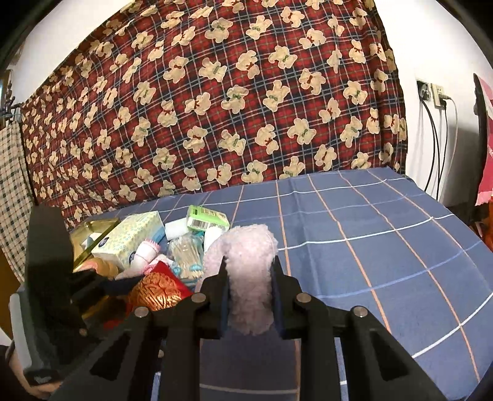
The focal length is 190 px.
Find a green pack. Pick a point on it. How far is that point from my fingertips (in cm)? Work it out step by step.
Where the fingertips would meet: pixel (250, 264), depth ≈ 12.9 cm
Green pack: pixel (201, 217), depth ≈ 29.1 cm
Ahead = object depth − fingertip depth = 29.1 − 12.9 = 16.2 cm
Right of the fingertips ≈ -7.6 cm
Down from the fingertips ≈ -2.8 cm
Distance = √(ahead² + right² + down²) = √(16.2² + (-7.6)² + (-2.8)²) = 18.1 cm
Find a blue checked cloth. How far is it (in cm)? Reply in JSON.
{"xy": [360, 237], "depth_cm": 23.8}
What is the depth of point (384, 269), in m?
0.18
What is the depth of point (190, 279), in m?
0.20
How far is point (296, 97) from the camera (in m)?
0.41
